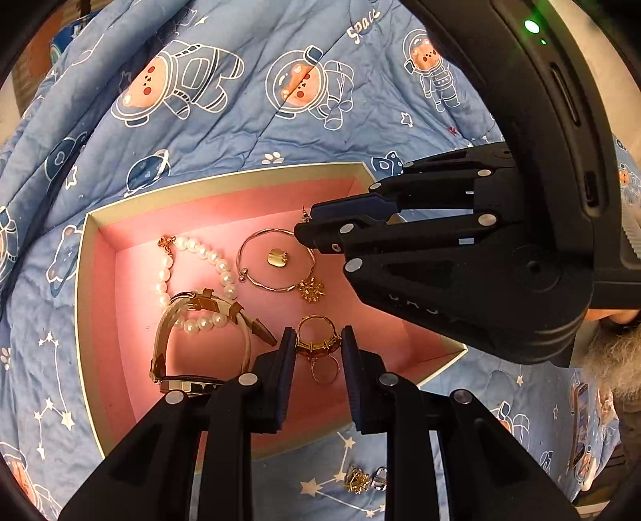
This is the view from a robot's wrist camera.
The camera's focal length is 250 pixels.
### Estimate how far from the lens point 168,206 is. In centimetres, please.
13.2 cm.

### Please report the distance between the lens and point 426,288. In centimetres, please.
6.6 cm.

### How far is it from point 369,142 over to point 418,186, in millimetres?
174 mm.

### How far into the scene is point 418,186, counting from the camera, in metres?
0.118 m.

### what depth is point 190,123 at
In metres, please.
0.163 m.

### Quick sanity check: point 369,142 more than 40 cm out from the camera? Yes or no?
No.

